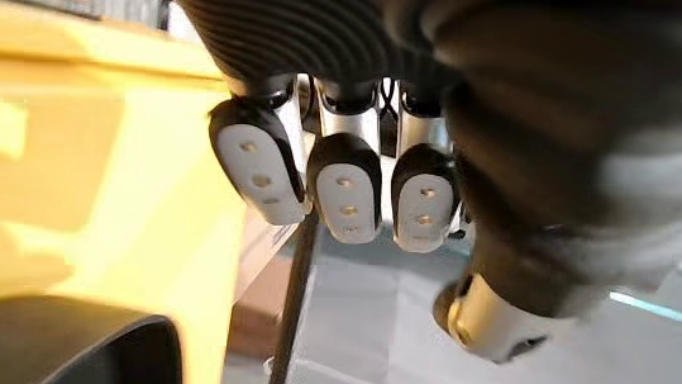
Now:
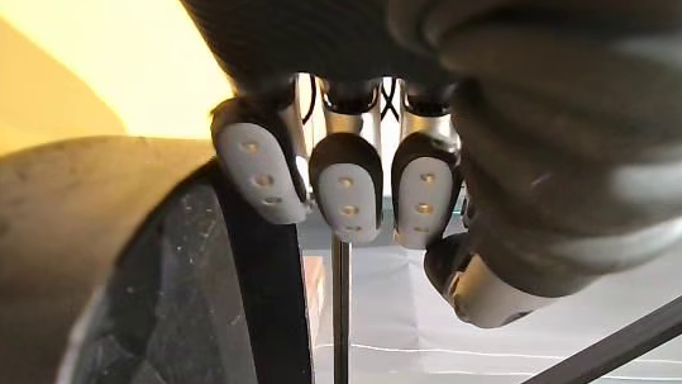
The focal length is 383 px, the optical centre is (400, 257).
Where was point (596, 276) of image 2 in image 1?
on the gripper
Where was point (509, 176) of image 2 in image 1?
on the gripper
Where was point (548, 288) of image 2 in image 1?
on the gripper
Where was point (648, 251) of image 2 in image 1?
on the gripper
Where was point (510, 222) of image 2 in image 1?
on the gripper
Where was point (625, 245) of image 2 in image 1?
on the gripper
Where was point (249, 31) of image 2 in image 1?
on the gripper
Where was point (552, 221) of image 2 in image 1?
on the gripper
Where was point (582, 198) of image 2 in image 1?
on the gripper
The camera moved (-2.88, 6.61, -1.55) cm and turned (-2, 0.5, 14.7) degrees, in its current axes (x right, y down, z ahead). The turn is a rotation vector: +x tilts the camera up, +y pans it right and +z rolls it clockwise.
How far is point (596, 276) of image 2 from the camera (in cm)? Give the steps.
Match in image 1: it moves with the camera, so can't triangulate
Depth ≈ 6.9 cm
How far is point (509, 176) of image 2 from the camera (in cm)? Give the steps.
Match in image 1: it moves with the camera, so can't triangulate
Depth ≈ 6.0 cm
